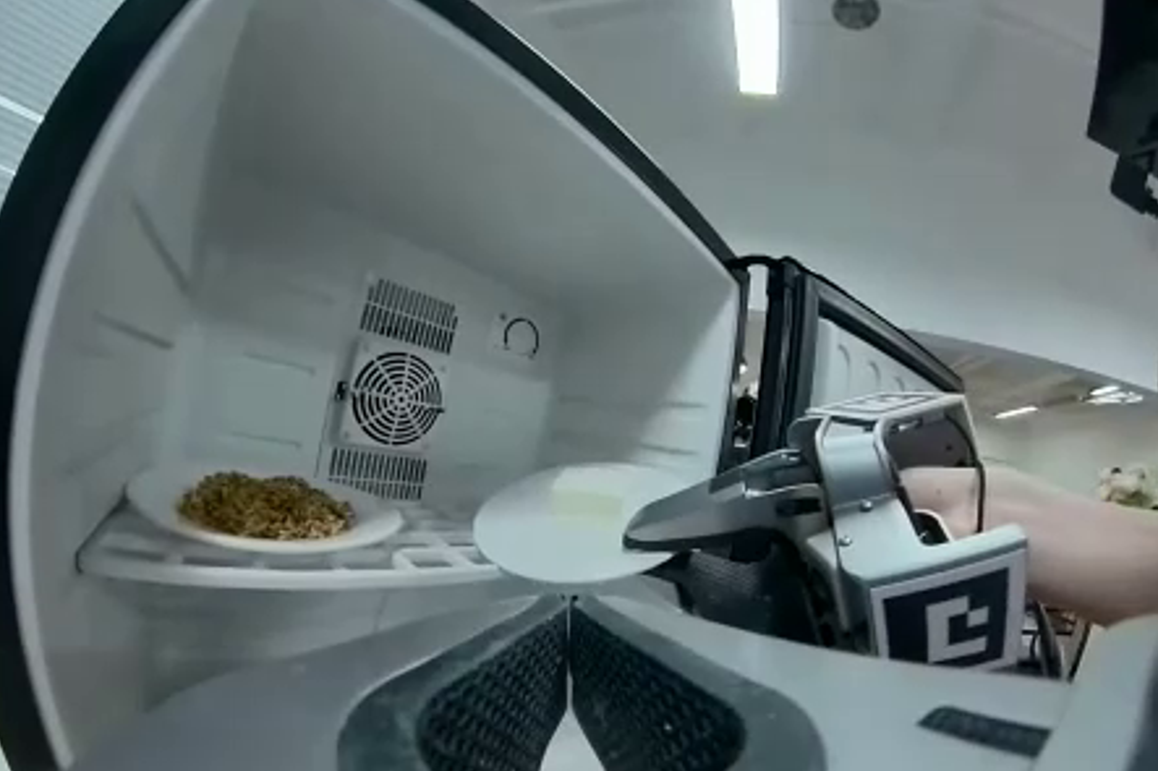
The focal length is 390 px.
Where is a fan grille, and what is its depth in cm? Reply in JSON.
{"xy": [396, 388], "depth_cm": 31.9}
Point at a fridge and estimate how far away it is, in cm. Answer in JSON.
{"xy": [314, 226], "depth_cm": 26.6}
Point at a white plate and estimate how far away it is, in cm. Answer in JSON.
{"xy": [380, 521], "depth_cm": 20.6}
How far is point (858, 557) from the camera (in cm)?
10.8
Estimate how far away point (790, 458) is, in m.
0.168
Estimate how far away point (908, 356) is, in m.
0.353
